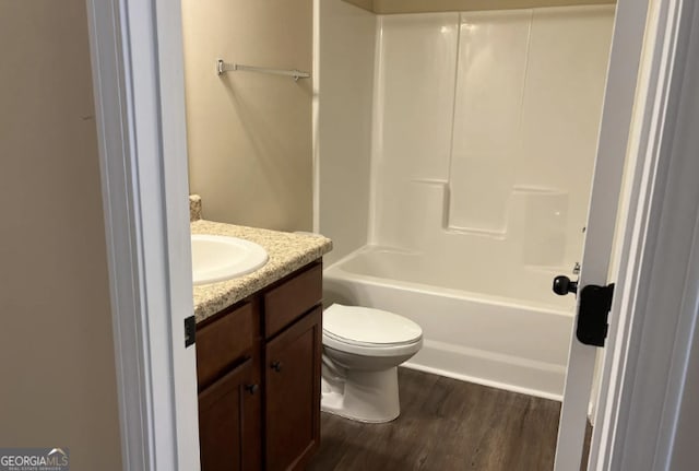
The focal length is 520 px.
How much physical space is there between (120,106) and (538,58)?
109 inches

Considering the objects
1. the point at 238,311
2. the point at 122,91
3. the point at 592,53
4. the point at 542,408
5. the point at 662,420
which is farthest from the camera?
the point at 592,53

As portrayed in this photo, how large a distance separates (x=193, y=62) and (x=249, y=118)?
337 millimetres

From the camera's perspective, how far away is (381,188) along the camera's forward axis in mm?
3537

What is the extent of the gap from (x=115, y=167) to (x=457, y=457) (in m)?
1.79

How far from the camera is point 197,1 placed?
1.90 m

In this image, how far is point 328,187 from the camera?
291 cm

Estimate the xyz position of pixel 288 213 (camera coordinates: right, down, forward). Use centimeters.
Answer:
(-30, -11, 259)

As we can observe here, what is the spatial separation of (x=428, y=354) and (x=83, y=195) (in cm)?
218

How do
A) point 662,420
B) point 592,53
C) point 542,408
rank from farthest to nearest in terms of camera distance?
point 592,53, point 542,408, point 662,420

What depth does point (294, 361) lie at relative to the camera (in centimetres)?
165

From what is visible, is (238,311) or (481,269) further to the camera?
(481,269)

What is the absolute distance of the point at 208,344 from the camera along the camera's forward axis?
3.98ft

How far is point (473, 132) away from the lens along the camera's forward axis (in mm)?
3234

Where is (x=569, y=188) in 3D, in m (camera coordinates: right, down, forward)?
(1.29, -0.28, 3.06)

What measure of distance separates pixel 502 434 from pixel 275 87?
1.80 meters

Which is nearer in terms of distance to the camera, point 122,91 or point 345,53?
point 122,91

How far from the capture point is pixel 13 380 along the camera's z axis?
1.07 meters

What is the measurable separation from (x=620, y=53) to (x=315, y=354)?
4.41ft

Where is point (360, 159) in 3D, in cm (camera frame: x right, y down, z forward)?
(7, -49, 335)

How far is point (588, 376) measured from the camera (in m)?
0.85

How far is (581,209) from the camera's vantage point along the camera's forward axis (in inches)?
120
